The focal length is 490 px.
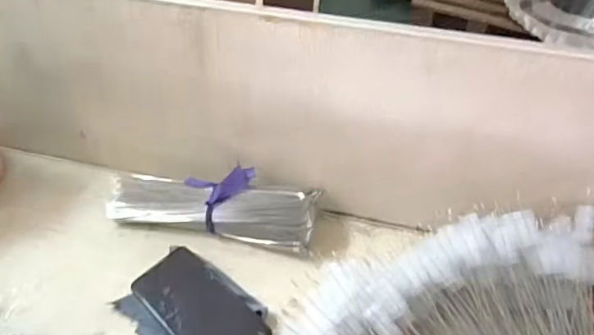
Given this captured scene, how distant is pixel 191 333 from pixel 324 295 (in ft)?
0.490

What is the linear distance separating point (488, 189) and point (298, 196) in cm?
22.6

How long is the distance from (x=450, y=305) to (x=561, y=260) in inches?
5.14

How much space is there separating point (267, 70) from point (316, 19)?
8.5 centimetres

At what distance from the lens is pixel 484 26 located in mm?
2609

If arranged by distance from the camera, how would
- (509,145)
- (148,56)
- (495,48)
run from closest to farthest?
(495,48) < (509,145) < (148,56)

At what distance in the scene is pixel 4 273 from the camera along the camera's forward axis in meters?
0.567

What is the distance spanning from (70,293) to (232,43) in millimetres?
335

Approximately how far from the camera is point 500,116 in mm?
523

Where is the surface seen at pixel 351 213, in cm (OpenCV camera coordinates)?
(7.4, 6.2, 66.5)

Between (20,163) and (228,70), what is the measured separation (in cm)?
35.0

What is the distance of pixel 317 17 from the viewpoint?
51.4 cm

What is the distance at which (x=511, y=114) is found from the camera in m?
0.518

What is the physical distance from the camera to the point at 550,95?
0.498m

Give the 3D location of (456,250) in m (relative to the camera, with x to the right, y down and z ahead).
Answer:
(0.180, 0.093, 0.551)

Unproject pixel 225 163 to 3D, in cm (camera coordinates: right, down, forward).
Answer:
(-9.7, -0.5, 66.3)

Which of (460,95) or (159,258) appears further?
(159,258)

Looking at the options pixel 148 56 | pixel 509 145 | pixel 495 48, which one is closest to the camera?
pixel 495 48

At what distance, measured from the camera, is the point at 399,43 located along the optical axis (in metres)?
0.509

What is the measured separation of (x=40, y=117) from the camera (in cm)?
67.9

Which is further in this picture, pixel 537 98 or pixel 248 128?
pixel 248 128

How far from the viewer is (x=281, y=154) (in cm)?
63.9

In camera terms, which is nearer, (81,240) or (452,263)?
(452,263)
